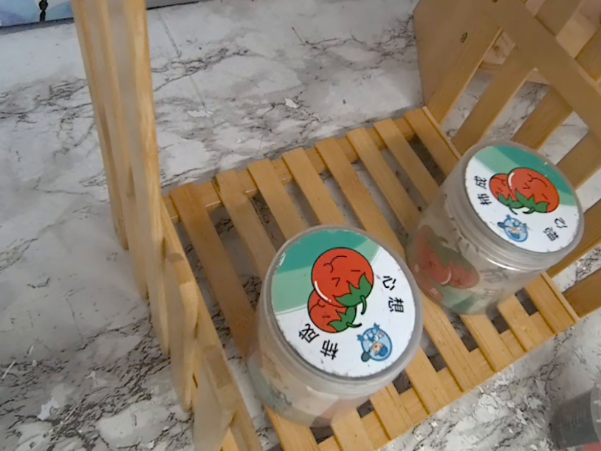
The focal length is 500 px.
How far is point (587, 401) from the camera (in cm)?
32.5
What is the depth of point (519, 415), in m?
0.35
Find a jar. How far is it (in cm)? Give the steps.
Pixel: (339, 303)
Endpoints: (257, 311), (418, 346)
Apparent size = √((418 − 257)² + (346 − 311)²) = 165 px
Physical size ≈ 8.1 cm
Distance from the camera = focal length × physical size ÷ apparent size = 500 × 8.1 ÷ 165 = 24.5 cm
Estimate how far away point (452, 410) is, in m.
0.34
